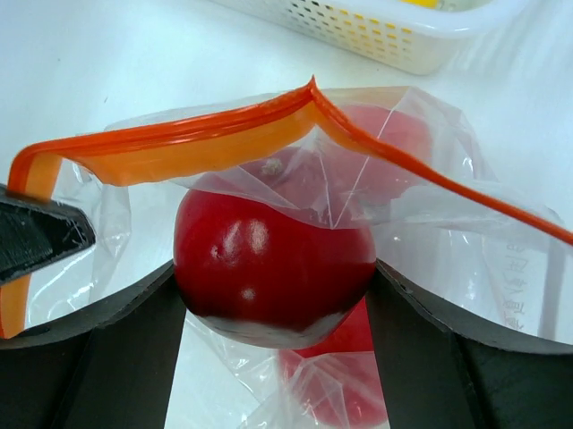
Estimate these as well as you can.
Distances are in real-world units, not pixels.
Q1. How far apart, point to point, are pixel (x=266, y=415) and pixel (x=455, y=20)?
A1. It comes to 27.2cm.

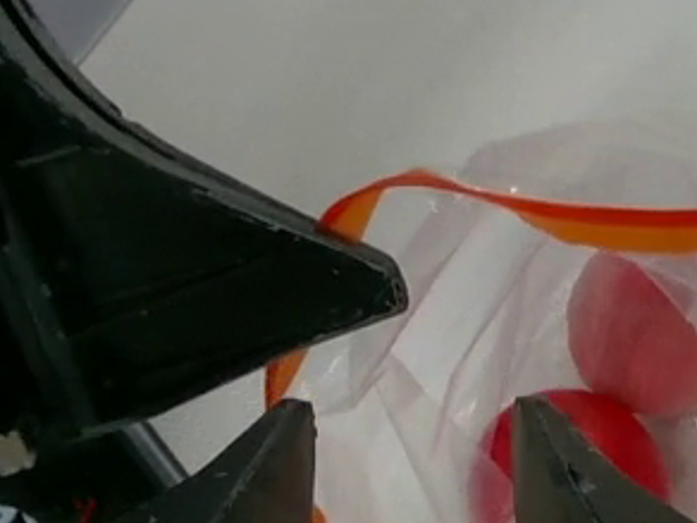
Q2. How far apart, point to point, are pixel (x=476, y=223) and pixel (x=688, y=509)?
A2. It comes to 17.3cm.

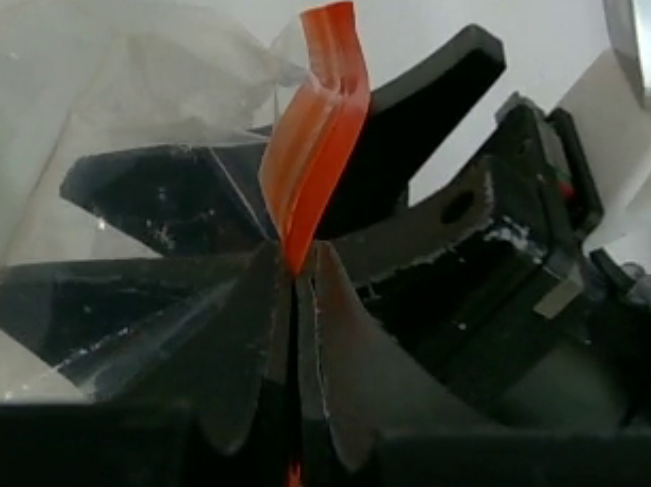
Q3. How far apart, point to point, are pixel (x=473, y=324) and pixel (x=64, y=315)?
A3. It comes to 8.7cm.

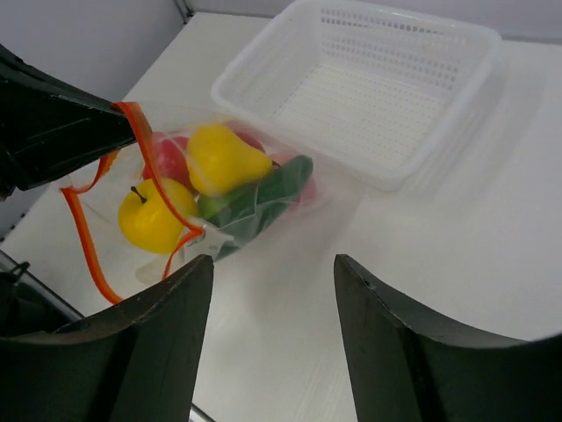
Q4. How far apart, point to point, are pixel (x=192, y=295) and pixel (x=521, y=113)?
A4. It comes to 55.3cm.

